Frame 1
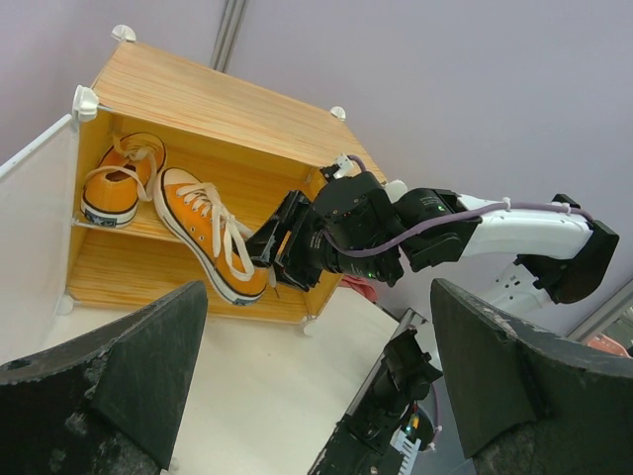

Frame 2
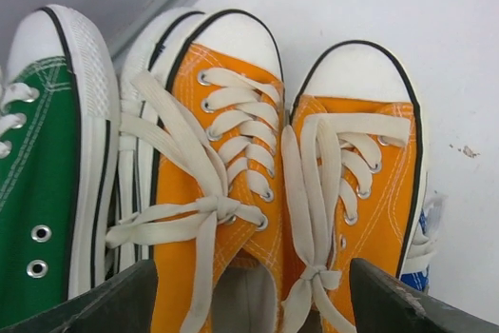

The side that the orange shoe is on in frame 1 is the left.
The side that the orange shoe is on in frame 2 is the right.
